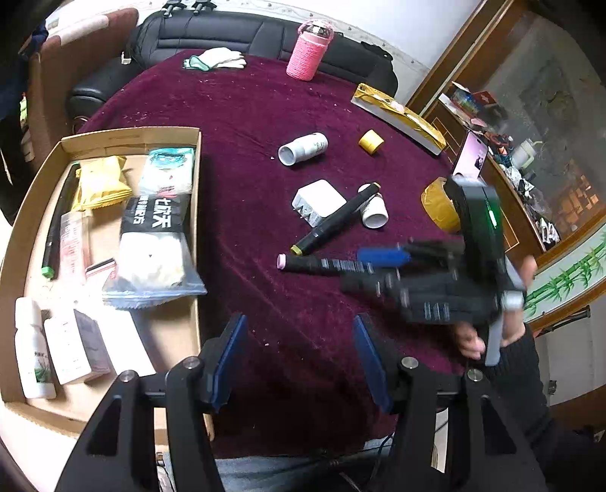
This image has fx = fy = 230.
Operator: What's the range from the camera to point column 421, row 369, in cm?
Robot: 6.8 cm
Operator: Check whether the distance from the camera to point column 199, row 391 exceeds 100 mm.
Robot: No
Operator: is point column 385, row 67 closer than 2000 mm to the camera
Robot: Yes
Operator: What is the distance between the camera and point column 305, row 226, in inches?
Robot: 10.3 in
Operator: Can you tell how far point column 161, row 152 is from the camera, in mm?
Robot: 207 mm
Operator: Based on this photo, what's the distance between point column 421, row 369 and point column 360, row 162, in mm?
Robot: 375 mm
